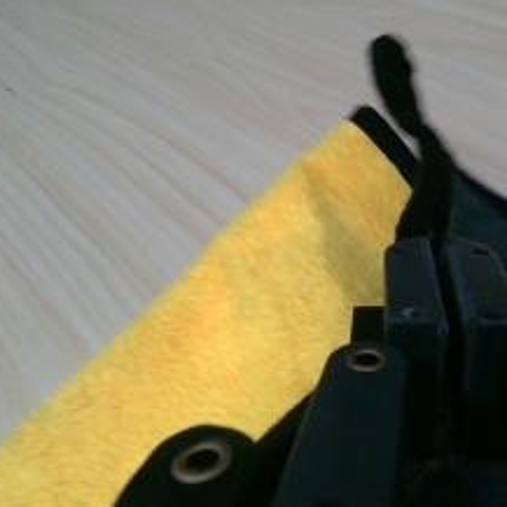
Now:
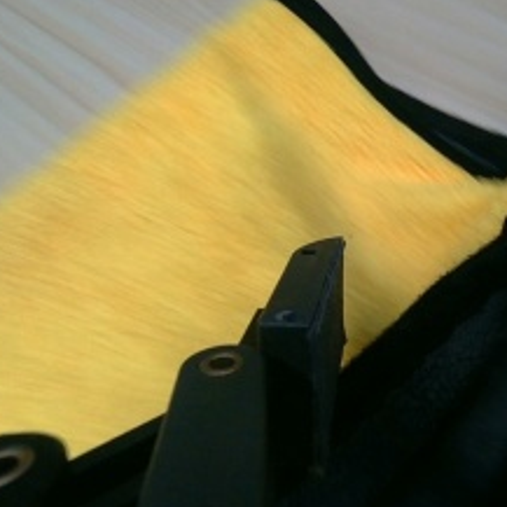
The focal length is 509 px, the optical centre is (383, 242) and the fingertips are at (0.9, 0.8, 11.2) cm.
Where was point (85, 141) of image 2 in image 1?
[208, 254]
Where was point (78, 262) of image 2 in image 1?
[203, 354]
